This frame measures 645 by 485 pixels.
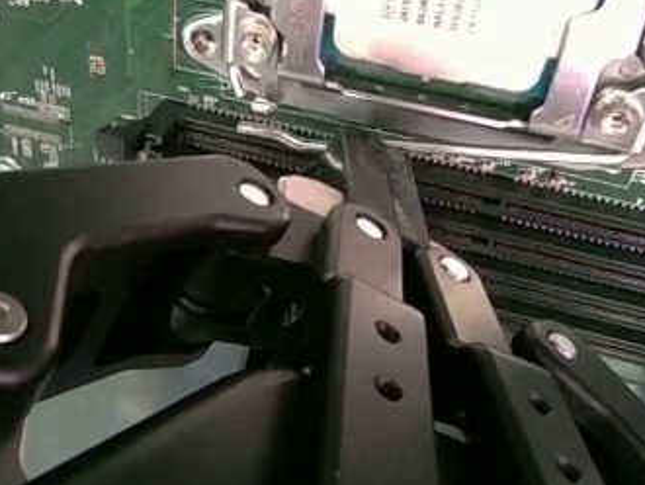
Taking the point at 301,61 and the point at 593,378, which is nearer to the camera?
the point at 593,378

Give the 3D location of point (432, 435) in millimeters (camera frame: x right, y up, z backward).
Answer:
(12, -20, -83)

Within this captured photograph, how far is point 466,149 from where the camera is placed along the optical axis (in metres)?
0.159

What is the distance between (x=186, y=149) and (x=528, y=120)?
0.238ft

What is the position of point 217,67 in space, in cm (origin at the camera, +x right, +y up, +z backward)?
(-2.2, 3.7, -16.2)

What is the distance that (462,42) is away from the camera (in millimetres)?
139

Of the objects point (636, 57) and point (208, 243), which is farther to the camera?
point (636, 57)

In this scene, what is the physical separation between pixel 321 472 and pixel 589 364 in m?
0.067

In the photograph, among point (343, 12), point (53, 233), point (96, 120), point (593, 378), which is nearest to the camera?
point (53, 233)

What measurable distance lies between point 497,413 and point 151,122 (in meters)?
0.102

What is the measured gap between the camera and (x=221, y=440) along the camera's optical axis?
7.8 cm

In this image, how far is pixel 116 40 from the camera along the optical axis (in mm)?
165

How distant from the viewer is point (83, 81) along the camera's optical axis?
174mm

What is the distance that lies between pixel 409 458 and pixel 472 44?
0.085 m

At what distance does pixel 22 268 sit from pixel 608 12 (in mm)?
104

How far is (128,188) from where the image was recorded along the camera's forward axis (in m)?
0.100

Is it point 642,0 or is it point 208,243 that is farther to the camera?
point 642,0

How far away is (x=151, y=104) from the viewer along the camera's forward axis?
0.173 m

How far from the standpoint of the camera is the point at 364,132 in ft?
0.517

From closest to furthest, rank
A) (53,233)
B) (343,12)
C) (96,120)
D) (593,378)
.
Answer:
(53,233)
(593,378)
(343,12)
(96,120)

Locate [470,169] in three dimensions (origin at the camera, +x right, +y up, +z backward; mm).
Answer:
(31, 16, -164)

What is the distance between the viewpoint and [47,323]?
0.076 meters
